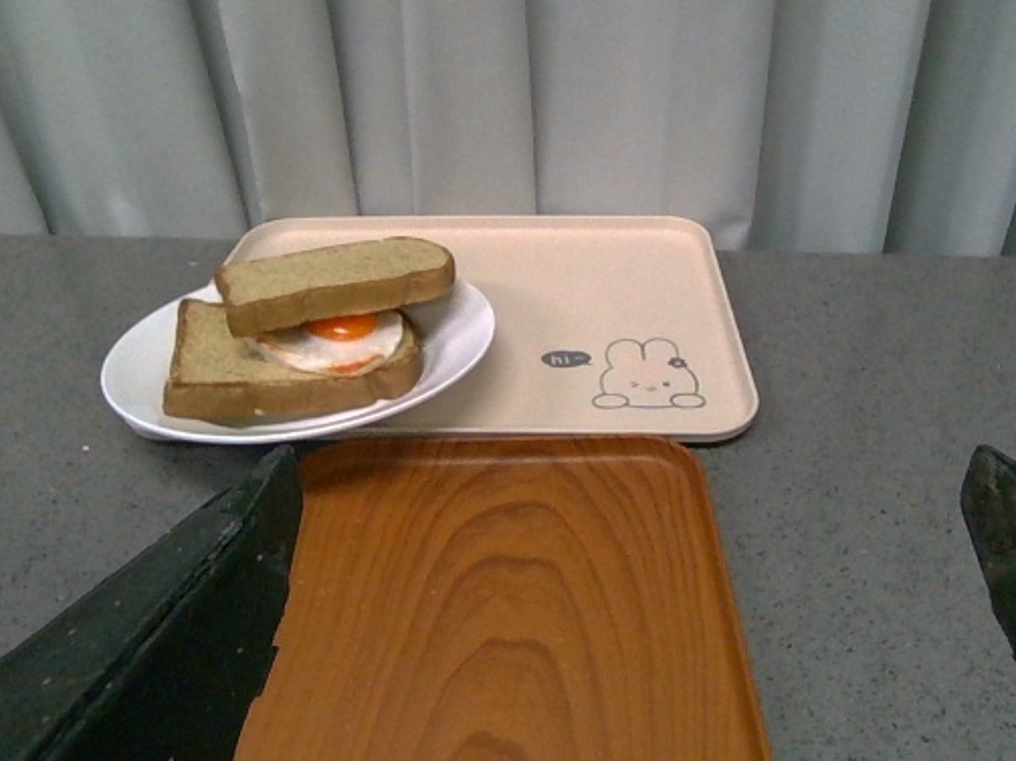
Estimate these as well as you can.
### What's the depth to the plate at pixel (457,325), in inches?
20.8 in

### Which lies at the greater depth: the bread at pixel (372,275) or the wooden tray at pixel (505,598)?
the bread

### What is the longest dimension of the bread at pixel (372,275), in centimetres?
13.0 cm

